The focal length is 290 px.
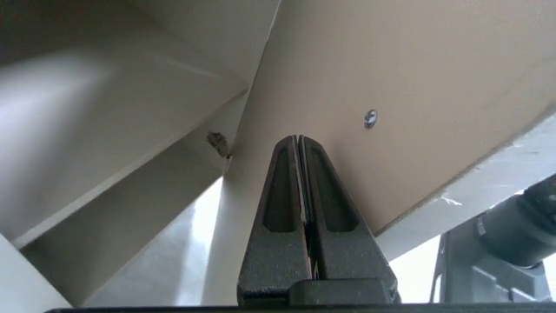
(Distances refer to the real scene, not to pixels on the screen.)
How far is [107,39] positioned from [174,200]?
325 mm

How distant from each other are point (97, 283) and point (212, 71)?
0.406 metres

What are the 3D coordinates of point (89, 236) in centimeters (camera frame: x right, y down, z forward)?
(-33.4, 13.7, 50.2)

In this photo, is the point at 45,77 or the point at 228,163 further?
the point at 228,163

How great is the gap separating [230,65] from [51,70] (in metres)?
0.254

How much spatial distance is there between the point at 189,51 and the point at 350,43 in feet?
1.328

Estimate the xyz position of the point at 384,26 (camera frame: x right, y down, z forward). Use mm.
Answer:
(54, -65, 138)

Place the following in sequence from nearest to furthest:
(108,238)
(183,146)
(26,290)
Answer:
(26,290) < (108,238) < (183,146)

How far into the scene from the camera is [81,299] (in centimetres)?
44.5

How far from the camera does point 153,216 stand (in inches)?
22.38

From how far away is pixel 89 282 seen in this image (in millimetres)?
463

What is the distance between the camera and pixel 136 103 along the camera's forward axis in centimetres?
38.9

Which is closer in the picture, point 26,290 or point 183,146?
point 26,290

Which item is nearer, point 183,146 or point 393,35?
point 393,35

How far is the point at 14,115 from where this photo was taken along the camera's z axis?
31.3 centimetres

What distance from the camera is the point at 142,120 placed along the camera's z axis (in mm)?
376

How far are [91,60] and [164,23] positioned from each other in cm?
16.2

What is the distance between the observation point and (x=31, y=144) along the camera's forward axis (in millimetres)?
300

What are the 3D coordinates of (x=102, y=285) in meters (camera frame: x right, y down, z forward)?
(-0.290, 0.211, 0.468)

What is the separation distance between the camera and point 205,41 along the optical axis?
0.491m

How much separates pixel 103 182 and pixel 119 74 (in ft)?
0.603

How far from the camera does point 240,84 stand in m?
0.495

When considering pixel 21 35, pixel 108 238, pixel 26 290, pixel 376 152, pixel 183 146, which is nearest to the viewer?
pixel 376 152
